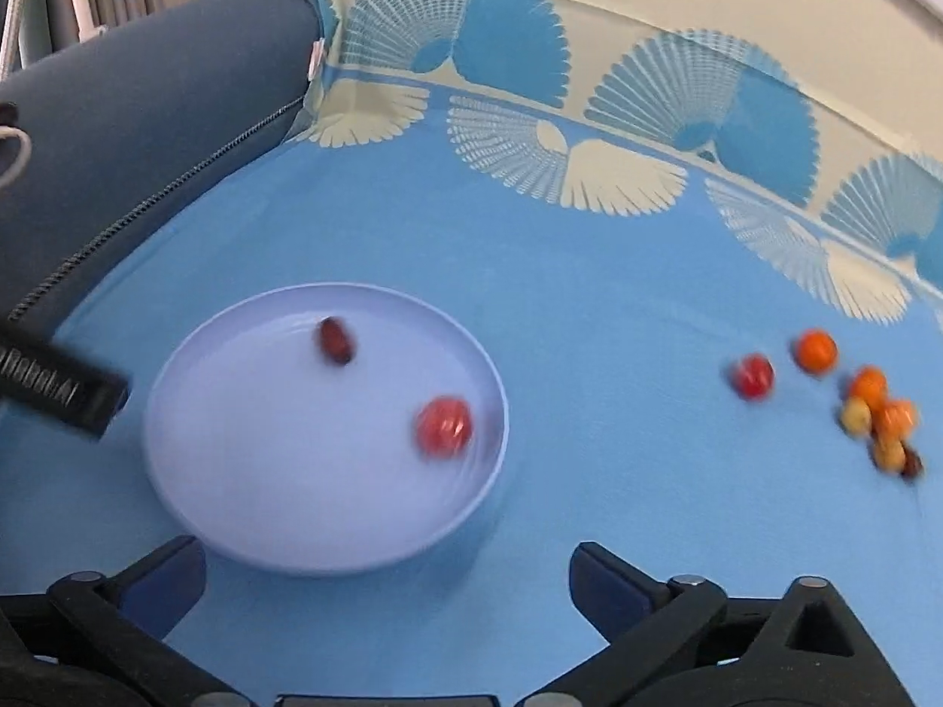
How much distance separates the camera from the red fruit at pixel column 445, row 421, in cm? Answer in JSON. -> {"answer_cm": 29.3}
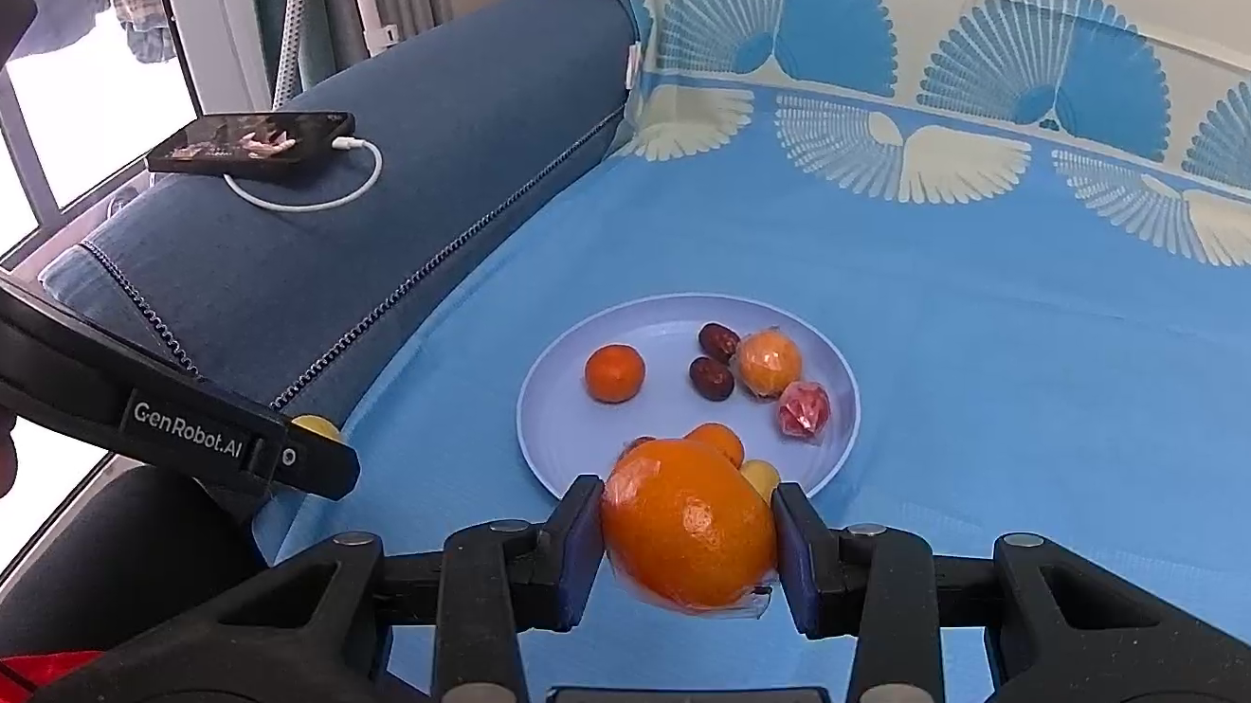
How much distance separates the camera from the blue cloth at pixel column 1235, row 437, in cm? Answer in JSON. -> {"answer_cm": 36.0}
